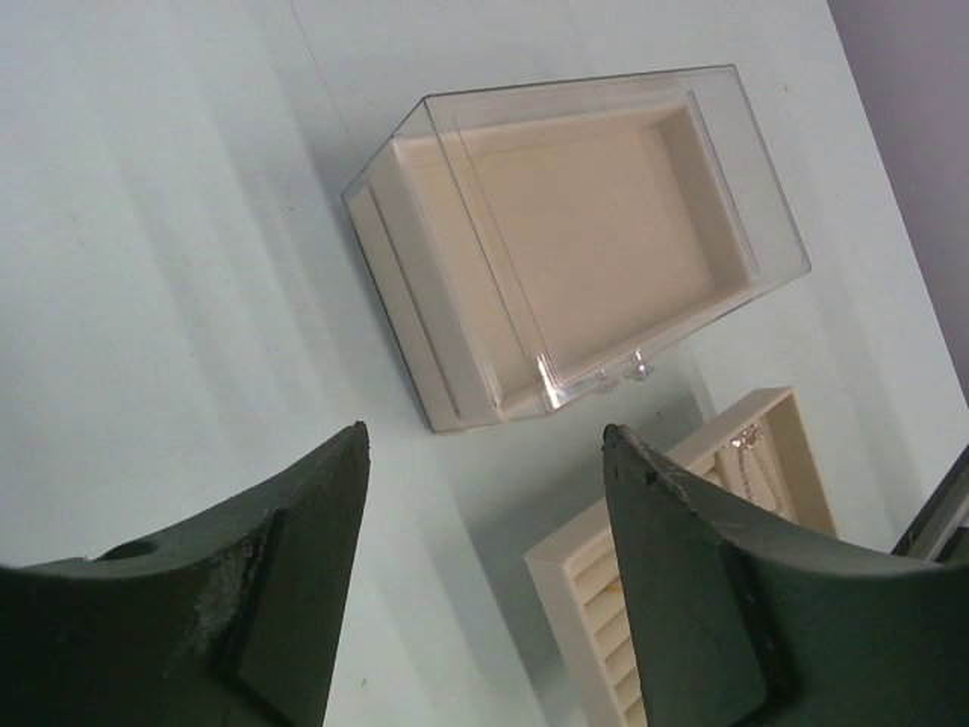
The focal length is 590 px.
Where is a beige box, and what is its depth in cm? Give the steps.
Location: (553, 230)
Edges: (521, 86), (632, 378)
Apparent span = √((632 - 521)² + (378 - 86)²) = 312 px
True span ≈ 16.5 cm
Depth = focal length × true span / apparent span = 590 × 16.5 / 312 = 31.2 cm
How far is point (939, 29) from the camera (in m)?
0.679
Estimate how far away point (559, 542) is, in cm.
30.6
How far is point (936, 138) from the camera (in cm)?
71.4
